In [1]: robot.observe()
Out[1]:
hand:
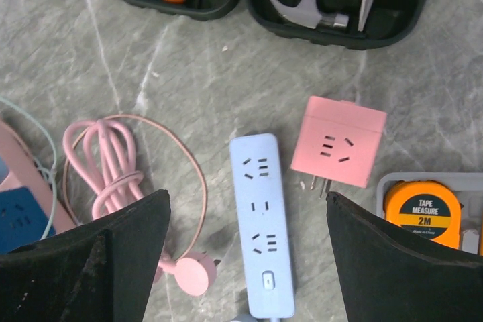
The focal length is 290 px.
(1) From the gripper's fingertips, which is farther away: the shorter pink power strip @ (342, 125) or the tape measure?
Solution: The tape measure.
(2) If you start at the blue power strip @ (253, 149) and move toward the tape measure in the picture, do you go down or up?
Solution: Down.
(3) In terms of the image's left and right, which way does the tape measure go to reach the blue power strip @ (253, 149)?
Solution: Left.
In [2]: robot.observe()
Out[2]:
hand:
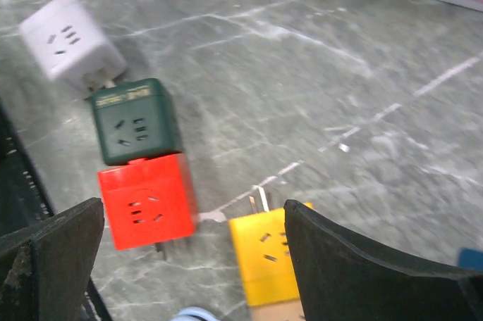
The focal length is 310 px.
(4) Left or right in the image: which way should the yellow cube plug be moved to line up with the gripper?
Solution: Left.
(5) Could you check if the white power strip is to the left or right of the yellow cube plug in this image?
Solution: Left.
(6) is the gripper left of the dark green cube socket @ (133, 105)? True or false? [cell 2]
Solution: False.
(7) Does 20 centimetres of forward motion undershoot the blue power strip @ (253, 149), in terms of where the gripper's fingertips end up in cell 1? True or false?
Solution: False.
